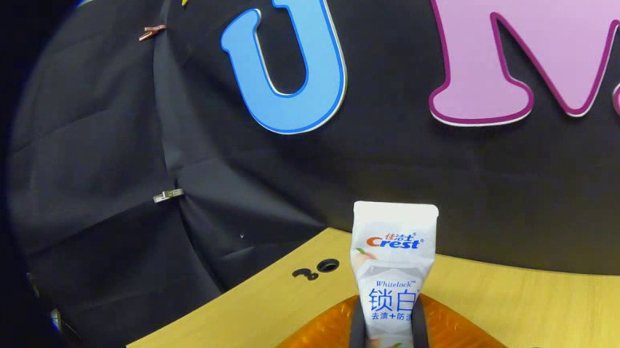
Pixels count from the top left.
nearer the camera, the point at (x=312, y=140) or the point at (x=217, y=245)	the point at (x=312, y=140)
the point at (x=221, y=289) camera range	94.0cm
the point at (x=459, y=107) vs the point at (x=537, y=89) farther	the point at (x=459, y=107)
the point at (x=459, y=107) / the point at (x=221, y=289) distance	108.3cm
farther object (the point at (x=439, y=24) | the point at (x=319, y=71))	the point at (x=319, y=71)
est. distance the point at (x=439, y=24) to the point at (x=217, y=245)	95.6cm
